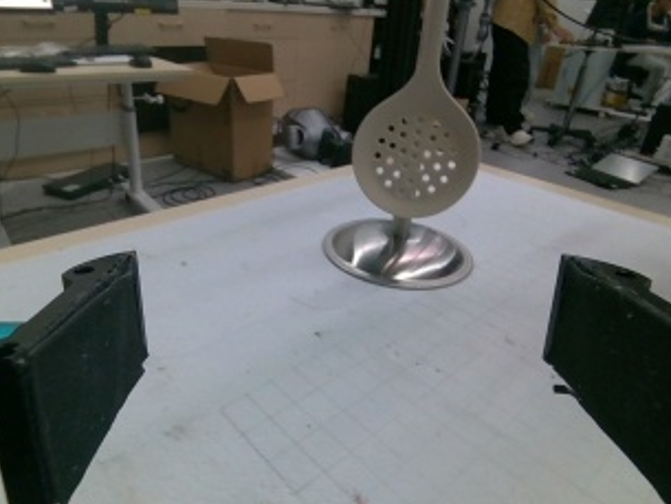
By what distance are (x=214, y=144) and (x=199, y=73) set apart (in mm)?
353

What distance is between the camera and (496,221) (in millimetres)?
591

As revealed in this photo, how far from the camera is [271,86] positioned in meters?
2.368

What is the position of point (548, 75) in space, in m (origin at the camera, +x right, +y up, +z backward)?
(1.892, 1.573, -4.412)

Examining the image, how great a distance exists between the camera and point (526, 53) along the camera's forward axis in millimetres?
3221

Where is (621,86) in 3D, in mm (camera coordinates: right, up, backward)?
(2174, 1263, -3818)

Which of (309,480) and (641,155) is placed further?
(641,155)

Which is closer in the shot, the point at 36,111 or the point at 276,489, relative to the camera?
the point at 276,489

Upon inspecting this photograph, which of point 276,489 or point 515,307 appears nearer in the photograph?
point 276,489

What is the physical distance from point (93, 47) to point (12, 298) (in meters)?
1.666

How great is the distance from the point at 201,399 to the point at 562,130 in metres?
3.874

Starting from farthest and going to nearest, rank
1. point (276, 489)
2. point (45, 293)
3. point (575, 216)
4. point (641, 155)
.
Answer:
1. point (641, 155)
2. point (575, 216)
3. point (45, 293)
4. point (276, 489)

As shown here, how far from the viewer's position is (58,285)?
382 mm

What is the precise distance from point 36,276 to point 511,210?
539mm

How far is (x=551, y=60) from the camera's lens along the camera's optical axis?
435.4cm

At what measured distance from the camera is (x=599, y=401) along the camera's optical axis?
0.086 m

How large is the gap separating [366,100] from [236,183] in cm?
118.2

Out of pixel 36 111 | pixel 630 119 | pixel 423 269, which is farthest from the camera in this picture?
pixel 630 119

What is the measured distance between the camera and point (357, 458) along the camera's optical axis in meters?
0.263

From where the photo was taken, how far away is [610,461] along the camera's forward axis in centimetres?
28.2

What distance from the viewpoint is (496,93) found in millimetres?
3381

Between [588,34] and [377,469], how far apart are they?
3.662 meters

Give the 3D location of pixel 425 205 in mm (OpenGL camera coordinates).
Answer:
(77, 40, -425)
